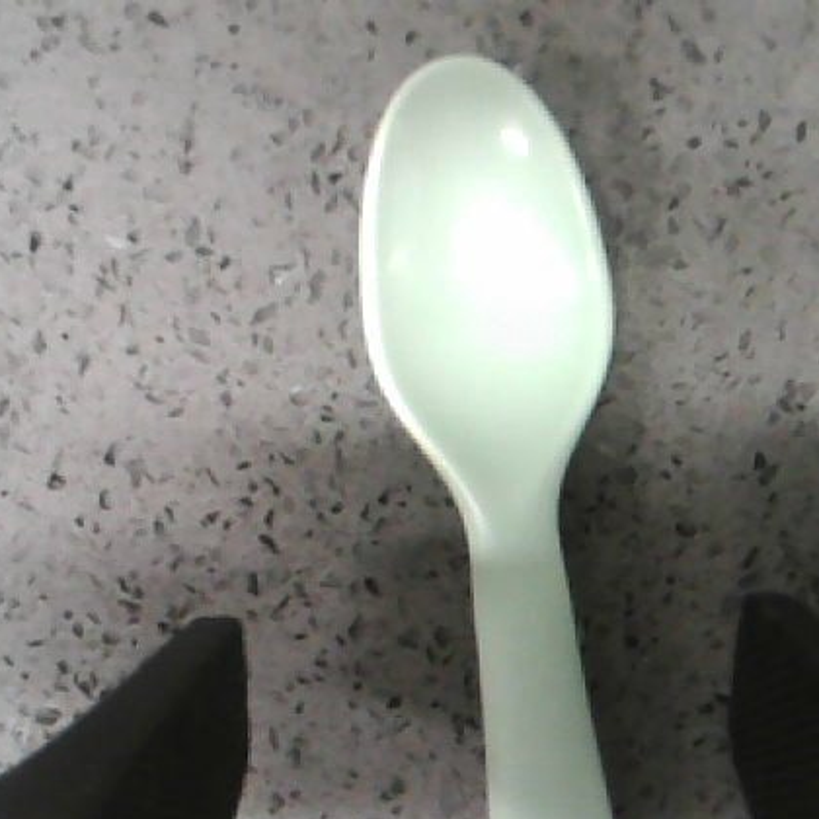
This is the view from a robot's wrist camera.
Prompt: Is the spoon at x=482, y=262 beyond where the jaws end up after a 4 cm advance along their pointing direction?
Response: No.

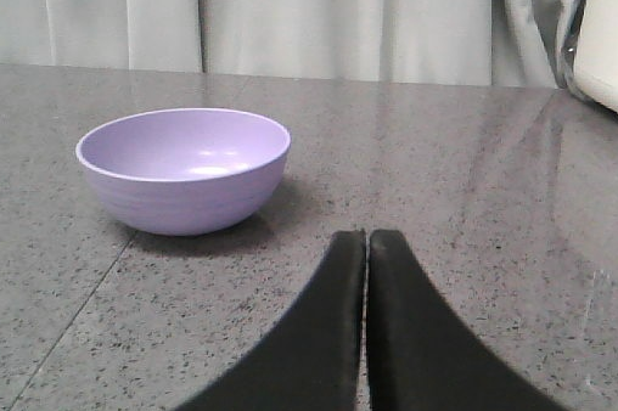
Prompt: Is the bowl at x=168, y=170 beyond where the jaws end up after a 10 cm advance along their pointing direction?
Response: Yes.

